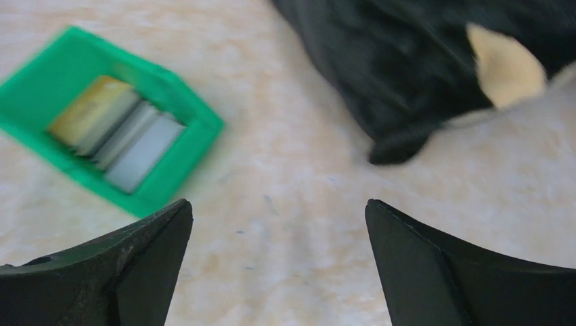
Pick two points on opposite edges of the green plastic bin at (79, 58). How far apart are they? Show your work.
Physical size ~ 18.6 cm
Opposite edges: (30, 61), (189, 172)
Size in the image = sqrt((189 - 30)**2 + (172 - 61)**2) = 194 px
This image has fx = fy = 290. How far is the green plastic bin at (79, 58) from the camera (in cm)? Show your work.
Distance from the camera = focal length * physical size / size in the image = 290 * 18.6 / 194 = 27.8 cm
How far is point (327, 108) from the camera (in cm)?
33.4
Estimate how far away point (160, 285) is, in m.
0.110
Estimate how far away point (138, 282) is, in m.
0.094
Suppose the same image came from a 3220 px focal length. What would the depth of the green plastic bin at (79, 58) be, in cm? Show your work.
Distance from the camera = focal length * physical size / size in the image = 3220 * 18.6 / 194 = 308.7 cm
